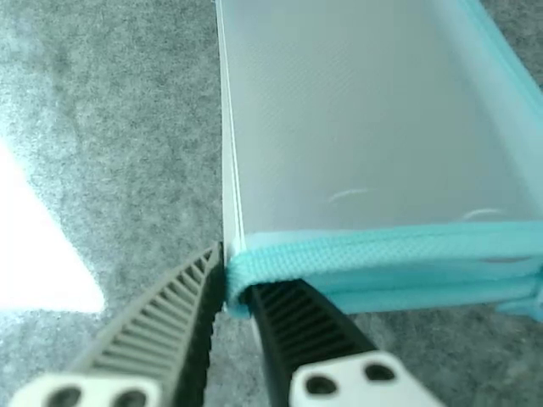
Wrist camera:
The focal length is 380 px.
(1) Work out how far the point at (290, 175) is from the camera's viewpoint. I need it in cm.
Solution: Around 15.9 centimetres
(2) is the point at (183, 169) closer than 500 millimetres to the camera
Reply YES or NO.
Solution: YES
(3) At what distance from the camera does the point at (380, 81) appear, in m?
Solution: Around 0.185 metres
